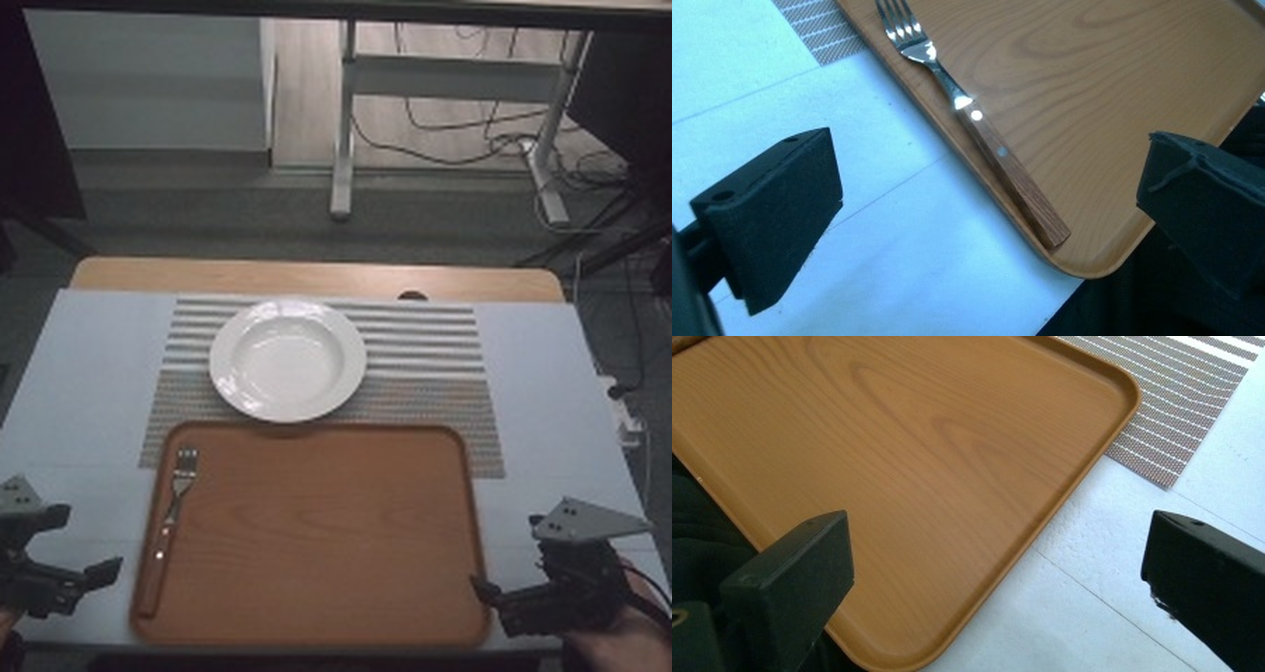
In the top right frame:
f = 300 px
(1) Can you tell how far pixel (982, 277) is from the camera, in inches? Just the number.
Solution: 6.5
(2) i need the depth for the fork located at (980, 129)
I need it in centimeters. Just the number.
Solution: 19.4
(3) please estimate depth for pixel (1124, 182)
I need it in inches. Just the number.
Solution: 8.1
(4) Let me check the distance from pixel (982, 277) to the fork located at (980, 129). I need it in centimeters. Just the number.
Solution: 8.9
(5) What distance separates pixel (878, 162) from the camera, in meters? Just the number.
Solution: 0.175
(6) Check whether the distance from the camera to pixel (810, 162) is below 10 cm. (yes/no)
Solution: Yes
